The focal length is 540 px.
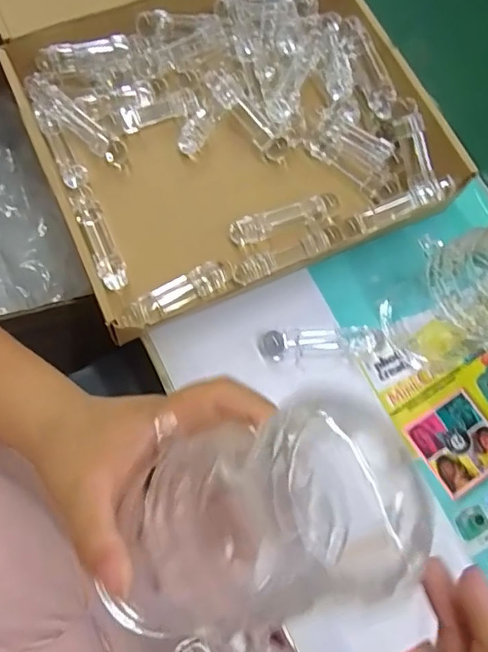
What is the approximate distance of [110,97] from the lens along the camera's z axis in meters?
0.464

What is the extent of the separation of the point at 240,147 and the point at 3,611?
38.9 cm

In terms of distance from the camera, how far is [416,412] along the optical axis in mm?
437

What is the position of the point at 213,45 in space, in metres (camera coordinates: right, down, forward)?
(-0.028, -0.257, 0.481)

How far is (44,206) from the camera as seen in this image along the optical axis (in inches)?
28.99

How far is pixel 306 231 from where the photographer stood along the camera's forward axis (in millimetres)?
451

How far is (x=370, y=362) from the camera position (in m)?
0.444

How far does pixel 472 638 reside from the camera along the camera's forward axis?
0.206m

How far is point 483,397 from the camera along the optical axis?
44.6 centimetres

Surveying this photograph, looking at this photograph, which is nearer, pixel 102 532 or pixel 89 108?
pixel 102 532

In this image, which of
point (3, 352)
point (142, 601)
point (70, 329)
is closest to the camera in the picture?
point (142, 601)

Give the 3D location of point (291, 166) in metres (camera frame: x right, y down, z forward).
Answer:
(0.042, -0.144, 0.480)

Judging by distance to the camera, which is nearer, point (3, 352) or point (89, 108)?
point (3, 352)

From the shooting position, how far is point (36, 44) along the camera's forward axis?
17.43 inches

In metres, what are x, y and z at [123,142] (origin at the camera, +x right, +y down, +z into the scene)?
(-0.107, -0.163, 0.463)

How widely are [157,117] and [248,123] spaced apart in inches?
3.24

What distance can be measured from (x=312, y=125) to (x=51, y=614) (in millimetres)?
419

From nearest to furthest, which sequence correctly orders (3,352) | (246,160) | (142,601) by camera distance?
1. (142,601)
2. (3,352)
3. (246,160)

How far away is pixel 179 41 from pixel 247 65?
0.067m

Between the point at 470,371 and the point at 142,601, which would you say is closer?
the point at 142,601

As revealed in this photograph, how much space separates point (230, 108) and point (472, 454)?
34.6cm

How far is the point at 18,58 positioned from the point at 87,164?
0.105 meters

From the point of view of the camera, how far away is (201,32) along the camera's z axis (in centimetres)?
47.2
